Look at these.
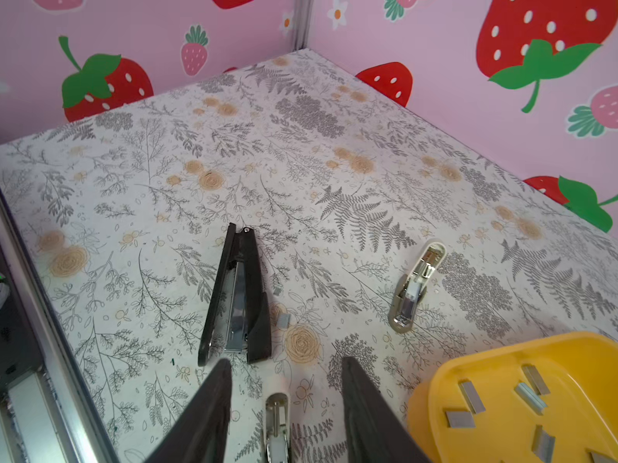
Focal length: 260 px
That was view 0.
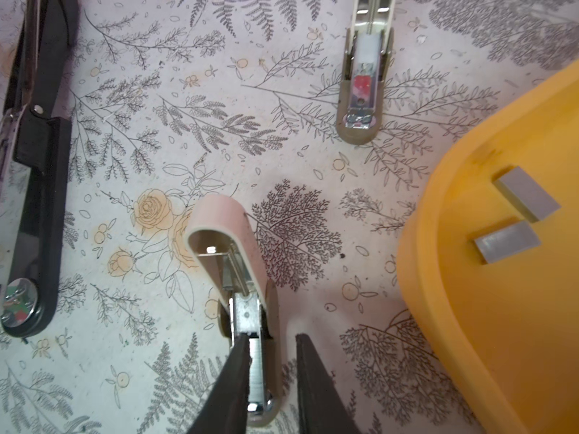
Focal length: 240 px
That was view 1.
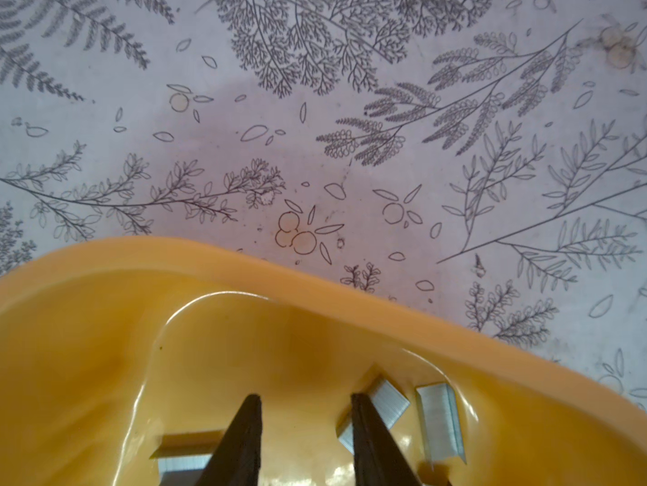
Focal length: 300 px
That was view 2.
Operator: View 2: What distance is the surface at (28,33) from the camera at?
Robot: 11.5 cm
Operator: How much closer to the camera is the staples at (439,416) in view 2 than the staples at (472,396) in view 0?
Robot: 17.8 cm
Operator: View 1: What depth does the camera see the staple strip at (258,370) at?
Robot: 11.7 cm
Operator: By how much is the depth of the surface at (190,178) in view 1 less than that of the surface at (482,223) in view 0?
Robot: 28.9 cm
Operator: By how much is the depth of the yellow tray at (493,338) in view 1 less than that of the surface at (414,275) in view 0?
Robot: 20.8 cm
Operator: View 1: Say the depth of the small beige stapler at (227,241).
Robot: 8.9 cm
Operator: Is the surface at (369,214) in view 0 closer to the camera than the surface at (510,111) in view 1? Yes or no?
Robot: no
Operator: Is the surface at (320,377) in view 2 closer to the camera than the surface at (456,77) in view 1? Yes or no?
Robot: yes
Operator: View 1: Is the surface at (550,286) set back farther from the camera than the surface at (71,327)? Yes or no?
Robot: no
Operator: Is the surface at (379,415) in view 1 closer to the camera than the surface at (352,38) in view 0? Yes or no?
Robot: yes
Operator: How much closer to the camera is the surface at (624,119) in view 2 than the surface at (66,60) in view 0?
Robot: 27.4 cm
